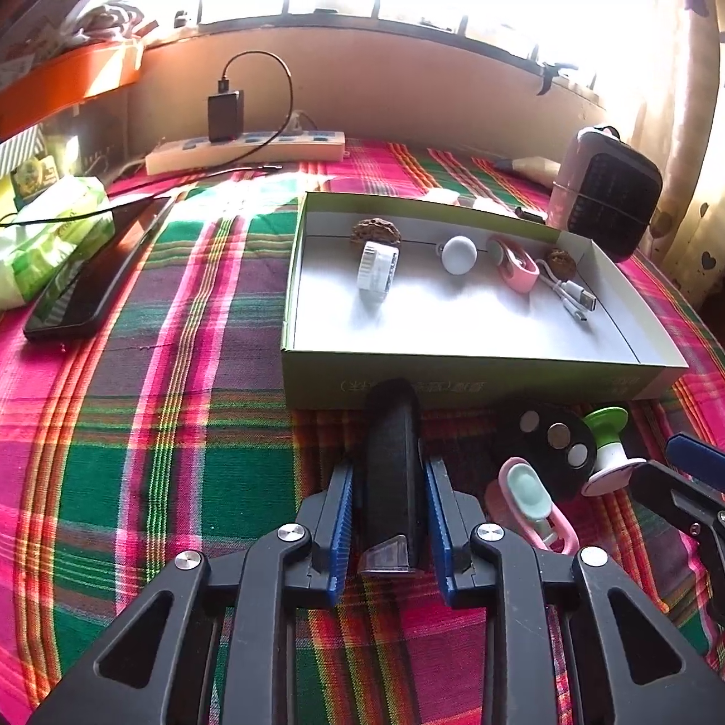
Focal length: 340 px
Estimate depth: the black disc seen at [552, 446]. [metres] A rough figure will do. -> 0.13
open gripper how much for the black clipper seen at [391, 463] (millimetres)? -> 23
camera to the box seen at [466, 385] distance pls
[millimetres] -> 138
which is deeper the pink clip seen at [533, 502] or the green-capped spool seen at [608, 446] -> green-capped spool
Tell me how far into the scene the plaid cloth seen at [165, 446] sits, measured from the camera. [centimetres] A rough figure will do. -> 12
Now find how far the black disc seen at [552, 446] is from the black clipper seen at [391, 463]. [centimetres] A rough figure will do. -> 7
